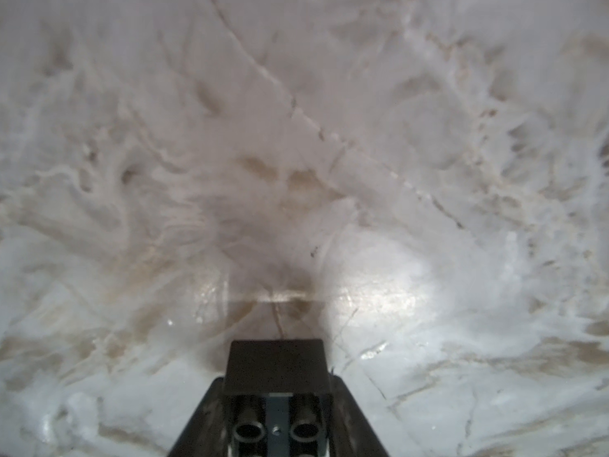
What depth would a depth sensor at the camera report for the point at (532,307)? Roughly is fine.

0.10m

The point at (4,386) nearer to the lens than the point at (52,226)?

no

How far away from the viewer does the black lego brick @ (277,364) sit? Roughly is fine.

0.08m

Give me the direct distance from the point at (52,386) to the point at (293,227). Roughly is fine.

0.11m

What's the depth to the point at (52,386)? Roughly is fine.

0.10m

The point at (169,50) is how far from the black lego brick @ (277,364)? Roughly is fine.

0.08m

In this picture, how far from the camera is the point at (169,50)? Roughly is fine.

0.06m

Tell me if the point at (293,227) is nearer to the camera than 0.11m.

yes

